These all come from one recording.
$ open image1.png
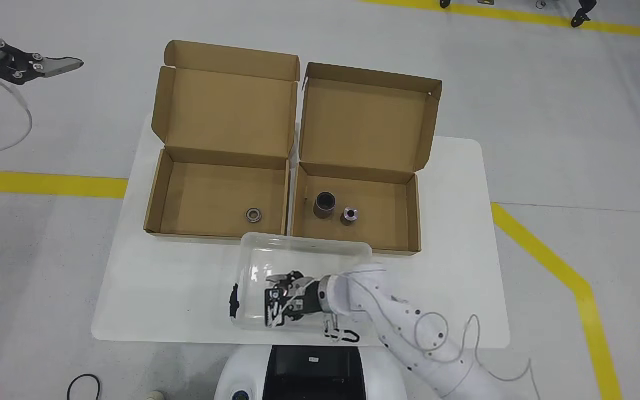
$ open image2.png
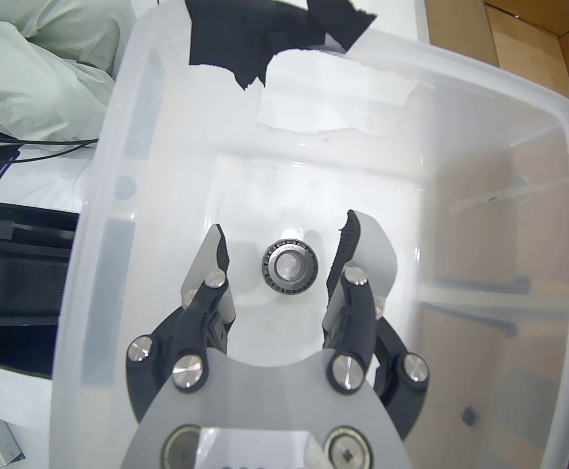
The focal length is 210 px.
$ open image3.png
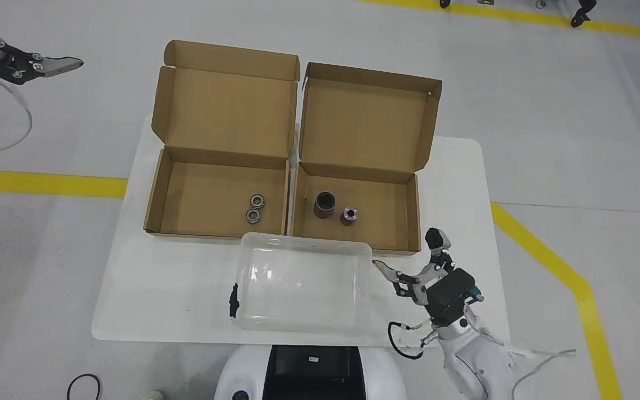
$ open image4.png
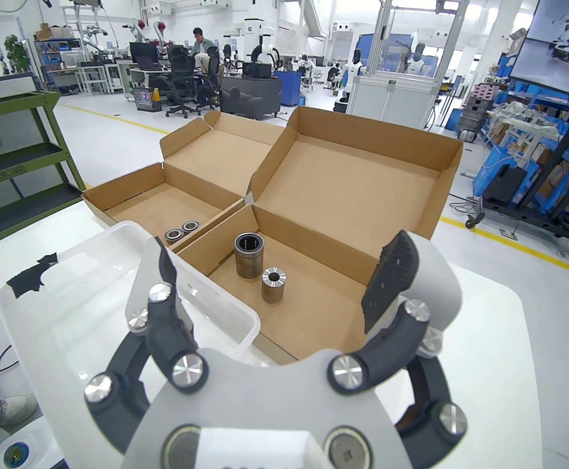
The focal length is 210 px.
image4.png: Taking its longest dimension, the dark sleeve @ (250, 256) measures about 0.085 m.
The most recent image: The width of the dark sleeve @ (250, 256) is 0.047 m.
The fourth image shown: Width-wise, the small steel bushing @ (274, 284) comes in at 0.036 m.
